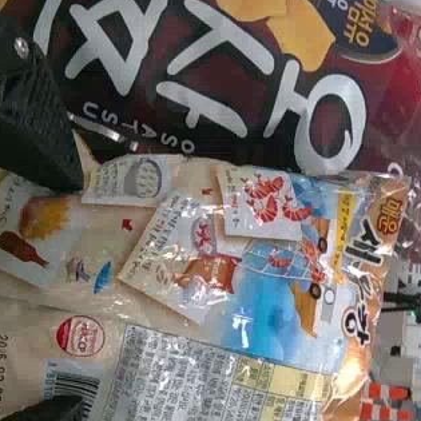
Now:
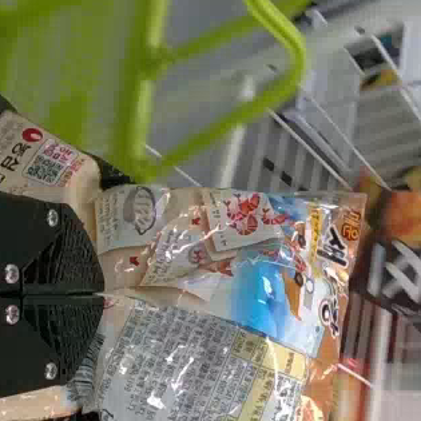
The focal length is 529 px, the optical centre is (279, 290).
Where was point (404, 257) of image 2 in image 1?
[111, 2]
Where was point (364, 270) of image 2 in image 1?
[29, 15]
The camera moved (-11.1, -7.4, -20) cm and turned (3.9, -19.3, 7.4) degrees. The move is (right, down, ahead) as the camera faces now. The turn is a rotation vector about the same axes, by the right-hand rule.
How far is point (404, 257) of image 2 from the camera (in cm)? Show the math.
Match in image 1: (111, 2)
Lens distortion: too large to triangulate
Depth ≈ 44.4 cm
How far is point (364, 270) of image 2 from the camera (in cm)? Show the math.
Match in image 1: (29, 15)
Lens distortion: too large to triangulate
Depth ≈ 45.4 cm
